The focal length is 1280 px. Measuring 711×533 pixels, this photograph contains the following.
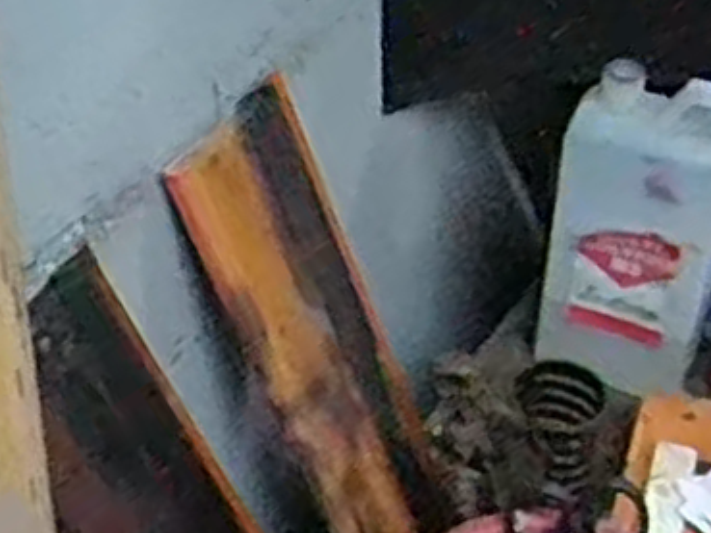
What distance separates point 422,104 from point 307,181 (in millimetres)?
138

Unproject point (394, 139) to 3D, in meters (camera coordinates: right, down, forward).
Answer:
(0.023, -0.076, 0.763)

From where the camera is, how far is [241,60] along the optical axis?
60.6cm

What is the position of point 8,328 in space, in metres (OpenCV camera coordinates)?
(-0.082, 0.015, 0.300)

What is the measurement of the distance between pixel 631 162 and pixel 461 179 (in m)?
0.108

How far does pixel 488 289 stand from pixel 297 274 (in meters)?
0.208

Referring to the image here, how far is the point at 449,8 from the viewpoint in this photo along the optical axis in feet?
2.306

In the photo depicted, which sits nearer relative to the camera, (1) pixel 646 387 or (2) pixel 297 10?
(2) pixel 297 10

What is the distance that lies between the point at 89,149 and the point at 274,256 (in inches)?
4.47

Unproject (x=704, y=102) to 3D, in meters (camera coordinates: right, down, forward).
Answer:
(0.188, -0.089, 0.698)

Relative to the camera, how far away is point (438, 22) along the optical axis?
71.0 centimetres

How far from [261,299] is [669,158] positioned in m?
0.247

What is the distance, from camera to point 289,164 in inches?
24.62

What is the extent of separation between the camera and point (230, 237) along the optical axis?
584mm

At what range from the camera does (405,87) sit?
2.437 ft

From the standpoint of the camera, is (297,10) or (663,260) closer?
(297,10)

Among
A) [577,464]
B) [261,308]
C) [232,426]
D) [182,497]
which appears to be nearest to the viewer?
[182,497]

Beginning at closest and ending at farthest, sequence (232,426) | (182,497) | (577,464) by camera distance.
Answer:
1. (182,497)
2. (232,426)
3. (577,464)

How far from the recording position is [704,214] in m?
0.723

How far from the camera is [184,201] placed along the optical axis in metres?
0.574

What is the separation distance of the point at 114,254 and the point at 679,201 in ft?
1.060

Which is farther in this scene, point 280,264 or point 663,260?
point 663,260

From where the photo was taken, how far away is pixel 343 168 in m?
0.777
